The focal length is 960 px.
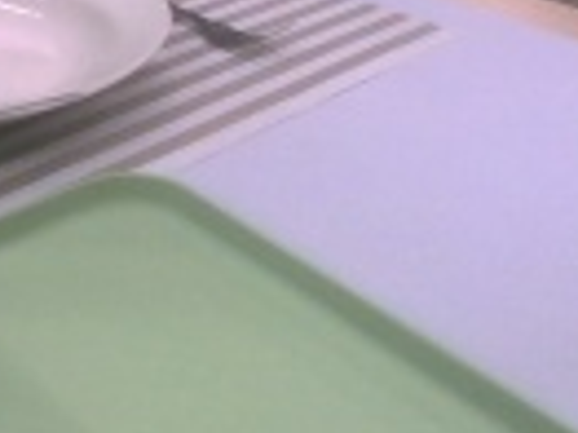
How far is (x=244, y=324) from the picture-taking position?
0.347 meters

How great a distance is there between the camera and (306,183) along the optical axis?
1.435ft

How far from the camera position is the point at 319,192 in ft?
1.414

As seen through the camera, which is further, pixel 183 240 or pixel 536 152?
pixel 536 152

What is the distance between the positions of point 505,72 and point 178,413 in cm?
31.4

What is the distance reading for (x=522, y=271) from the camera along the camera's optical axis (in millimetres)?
391

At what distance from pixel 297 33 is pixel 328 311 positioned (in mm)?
266

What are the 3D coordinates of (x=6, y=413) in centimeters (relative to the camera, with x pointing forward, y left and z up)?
(30.6, 9.0, -6.2)

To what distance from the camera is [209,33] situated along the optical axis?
569mm

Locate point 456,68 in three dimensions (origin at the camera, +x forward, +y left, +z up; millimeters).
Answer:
(543, -94, 84)

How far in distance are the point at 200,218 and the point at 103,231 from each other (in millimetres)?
40

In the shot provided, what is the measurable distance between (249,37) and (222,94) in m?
0.073

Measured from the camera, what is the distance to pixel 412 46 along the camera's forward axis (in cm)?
56.6

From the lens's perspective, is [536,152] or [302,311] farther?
[536,152]

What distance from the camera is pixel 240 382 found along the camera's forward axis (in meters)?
0.324

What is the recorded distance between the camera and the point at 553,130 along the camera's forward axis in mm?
490

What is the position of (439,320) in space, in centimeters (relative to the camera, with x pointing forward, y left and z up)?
(36.2, -5.5, -3.8)

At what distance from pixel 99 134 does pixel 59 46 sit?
0.272 feet

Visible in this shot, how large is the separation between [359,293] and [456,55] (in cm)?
25.2

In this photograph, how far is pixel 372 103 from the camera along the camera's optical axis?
505 mm
